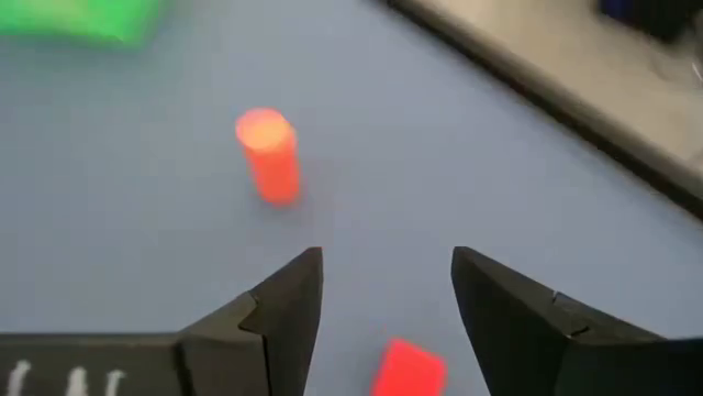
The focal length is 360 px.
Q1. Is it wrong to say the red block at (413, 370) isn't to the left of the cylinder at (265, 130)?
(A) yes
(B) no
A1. B

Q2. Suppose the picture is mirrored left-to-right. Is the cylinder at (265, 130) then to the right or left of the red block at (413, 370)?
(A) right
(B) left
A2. A

